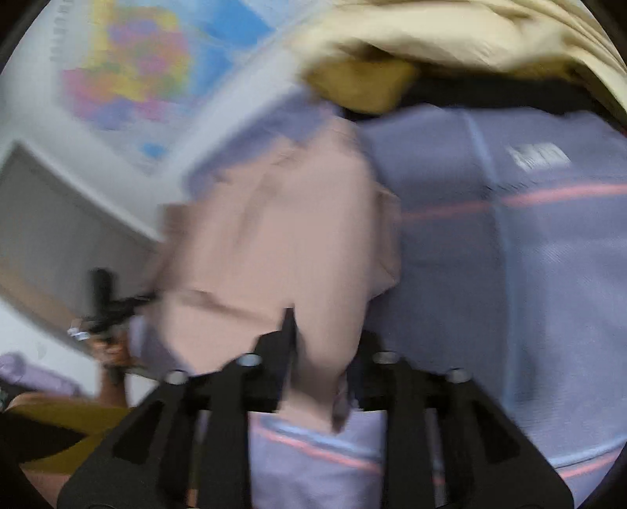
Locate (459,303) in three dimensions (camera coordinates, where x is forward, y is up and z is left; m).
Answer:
(0.094, -0.021, -0.066)

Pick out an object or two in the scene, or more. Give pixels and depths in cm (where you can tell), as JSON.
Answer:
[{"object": "yellow cloth", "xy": [451, 35]}, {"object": "map", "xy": [145, 74]}, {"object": "blanket", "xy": [510, 274], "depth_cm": 8.1}, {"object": "garment", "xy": [281, 243]}]

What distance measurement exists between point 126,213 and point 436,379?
1.74m

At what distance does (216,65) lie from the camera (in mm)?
315

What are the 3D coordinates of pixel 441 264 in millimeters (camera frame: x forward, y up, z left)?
(109, -4, -64)

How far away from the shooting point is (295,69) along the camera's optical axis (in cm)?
31.7

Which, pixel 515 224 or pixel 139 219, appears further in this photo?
pixel 139 219

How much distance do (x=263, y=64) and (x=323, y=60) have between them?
0.22 m

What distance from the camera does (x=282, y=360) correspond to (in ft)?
0.27

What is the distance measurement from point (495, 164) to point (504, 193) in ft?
0.08

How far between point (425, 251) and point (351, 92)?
0.16 meters

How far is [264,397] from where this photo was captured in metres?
0.07

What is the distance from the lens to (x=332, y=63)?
0.17m

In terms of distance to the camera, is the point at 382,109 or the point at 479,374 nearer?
the point at 479,374

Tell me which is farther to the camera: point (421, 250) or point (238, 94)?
point (238, 94)

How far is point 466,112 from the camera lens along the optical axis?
13.5 cm

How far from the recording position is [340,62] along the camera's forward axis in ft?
0.54
